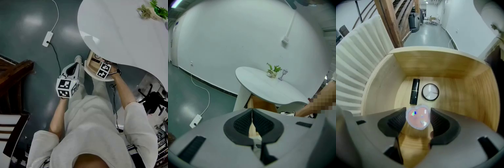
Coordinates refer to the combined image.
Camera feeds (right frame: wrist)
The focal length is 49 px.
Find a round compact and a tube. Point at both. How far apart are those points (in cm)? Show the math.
Round compact: at (430, 92), depth ~ 14.5 cm
Tube: at (414, 90), depth ~ 14.6 cm
Difference in the image plane ~ 4.7 cm
Depth difference = 14.6 - 14.5 = 0.1 cm
Distance = sqrt(difference in the image plane**2 + depth difference**2) = sqrt(4.7**2 + 0.1**2) = 4.7 cm
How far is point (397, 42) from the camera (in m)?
0.658
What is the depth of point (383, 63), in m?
0.075
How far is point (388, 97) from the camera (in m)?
0.116
